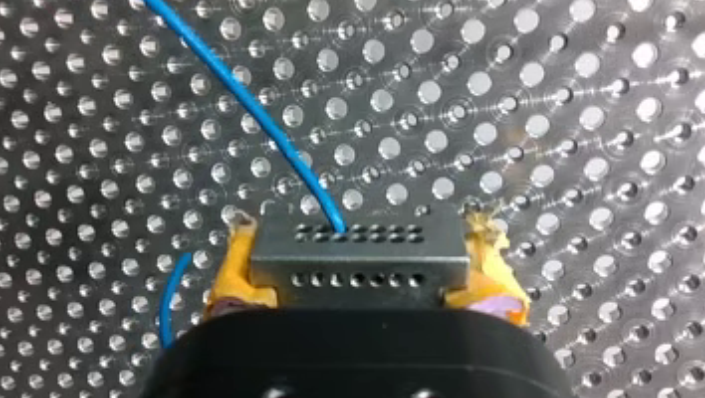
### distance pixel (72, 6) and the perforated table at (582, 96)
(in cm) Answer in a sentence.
Pixel (72, 6) and the perforated table at (582, 96) are 22.3 cm apart.

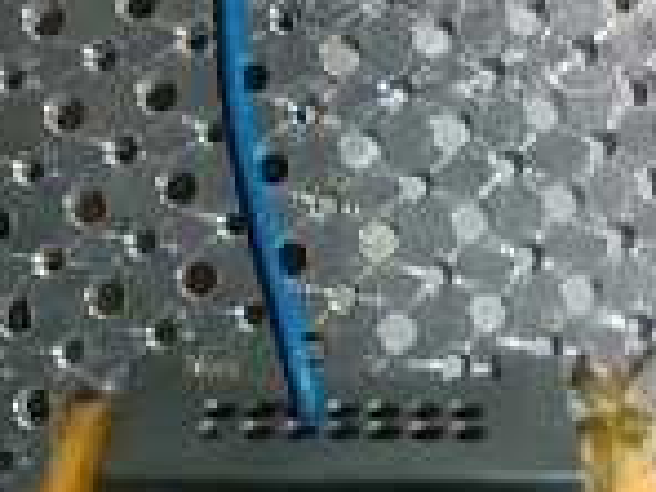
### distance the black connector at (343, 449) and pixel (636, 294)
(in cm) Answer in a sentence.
The black connector at (343, 449) and pixel (636, 294) are 17.2 cm apart.

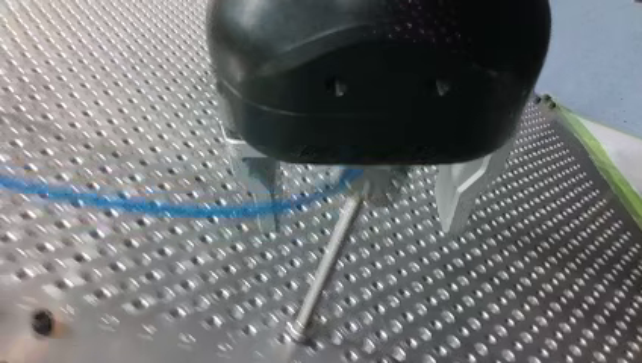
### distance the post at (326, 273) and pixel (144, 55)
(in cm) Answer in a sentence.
The post at (326, 273) and pixel (144, 55) are 34.9 cm apart.

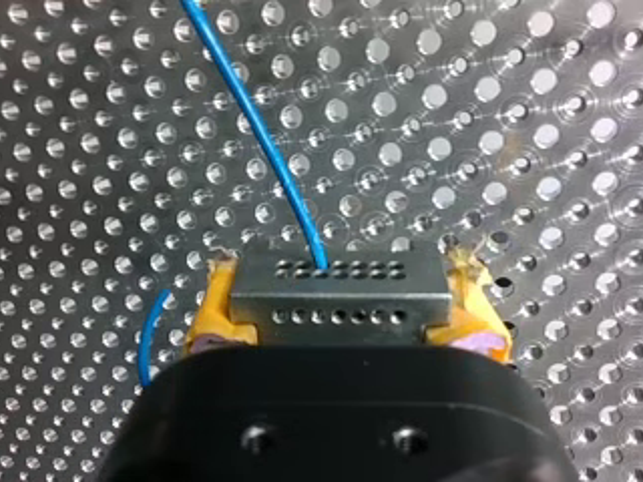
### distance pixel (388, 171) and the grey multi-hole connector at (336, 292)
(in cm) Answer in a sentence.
Pixel (388, 171) and the grey multi-hole connector at (336, 292) are 13.1 cm apart.

